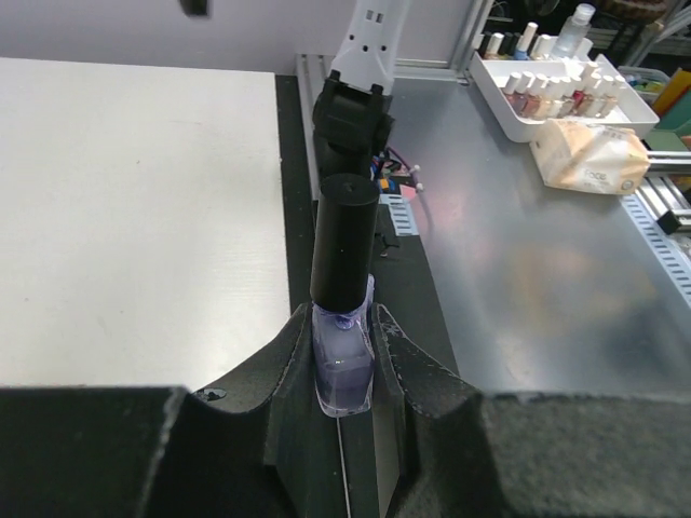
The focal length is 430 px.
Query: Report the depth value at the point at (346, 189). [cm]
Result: 10.3cm
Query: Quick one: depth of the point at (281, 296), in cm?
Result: 46.1cm
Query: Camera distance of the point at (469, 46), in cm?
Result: 74.3cm
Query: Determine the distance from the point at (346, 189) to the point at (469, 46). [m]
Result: 0.768m
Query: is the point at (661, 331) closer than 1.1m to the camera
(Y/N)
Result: Y
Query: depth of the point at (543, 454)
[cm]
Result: 3.1cm
